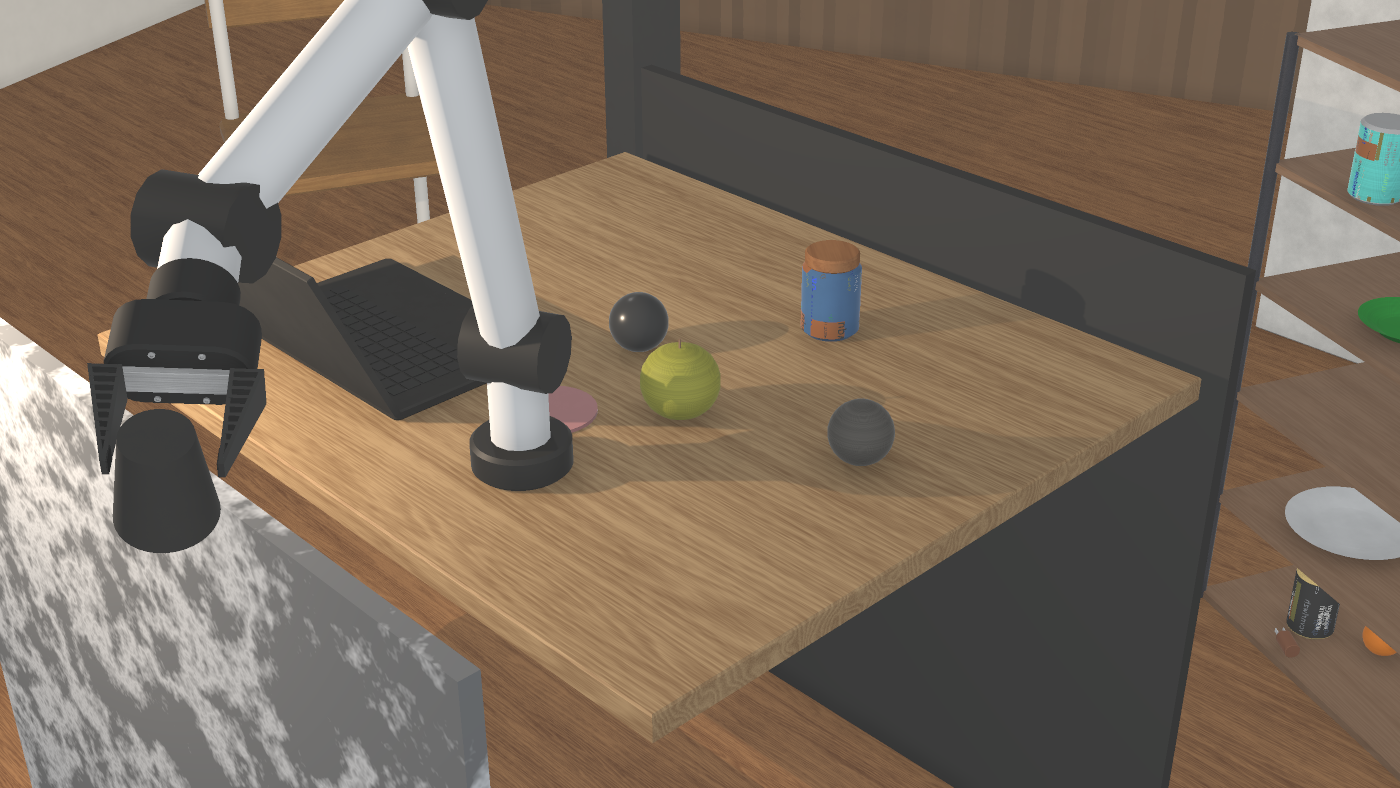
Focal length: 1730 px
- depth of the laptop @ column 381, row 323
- about 1.97 meters
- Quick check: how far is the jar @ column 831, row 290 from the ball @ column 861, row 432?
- about 0.28 meters
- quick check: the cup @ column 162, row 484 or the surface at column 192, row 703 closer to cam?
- the cup @ column 162, row 484
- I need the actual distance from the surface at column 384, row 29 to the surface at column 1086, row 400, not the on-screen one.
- about 0.87 meters
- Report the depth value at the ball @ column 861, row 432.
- about 1.68 meters
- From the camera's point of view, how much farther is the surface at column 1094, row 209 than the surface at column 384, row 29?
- about 2.98 meters
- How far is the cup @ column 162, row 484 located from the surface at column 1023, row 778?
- about 1.55 meters
